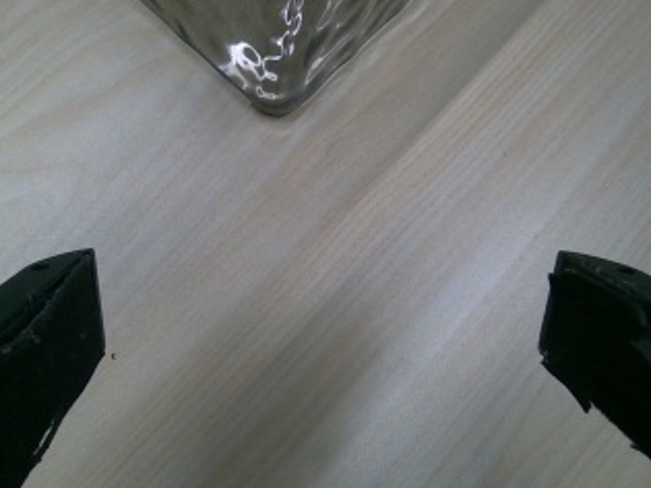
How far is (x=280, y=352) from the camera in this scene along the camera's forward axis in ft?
0.460

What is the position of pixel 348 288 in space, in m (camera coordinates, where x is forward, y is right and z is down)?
(0.148, 0.007, 0.014)

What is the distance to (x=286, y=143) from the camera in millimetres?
153

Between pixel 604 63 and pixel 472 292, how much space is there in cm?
10.7

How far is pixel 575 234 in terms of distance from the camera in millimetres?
166

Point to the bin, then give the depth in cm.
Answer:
[275, 56], 15.4 cm

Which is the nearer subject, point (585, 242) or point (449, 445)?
point (449, 445)

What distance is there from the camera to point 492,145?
0.548ft

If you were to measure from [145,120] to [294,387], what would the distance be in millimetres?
100

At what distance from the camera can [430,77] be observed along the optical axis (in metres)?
0.168

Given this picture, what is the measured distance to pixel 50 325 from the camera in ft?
0.221

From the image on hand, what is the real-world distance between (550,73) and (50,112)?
0.181 meters

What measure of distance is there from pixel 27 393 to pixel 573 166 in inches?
7.06

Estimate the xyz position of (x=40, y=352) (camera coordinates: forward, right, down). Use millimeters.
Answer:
(65, -44, 17)

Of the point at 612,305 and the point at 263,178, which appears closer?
the point at 612,305

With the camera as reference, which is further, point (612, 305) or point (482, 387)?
point (482, 387)

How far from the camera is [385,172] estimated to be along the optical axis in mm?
158

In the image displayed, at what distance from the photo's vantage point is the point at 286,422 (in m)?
0.137
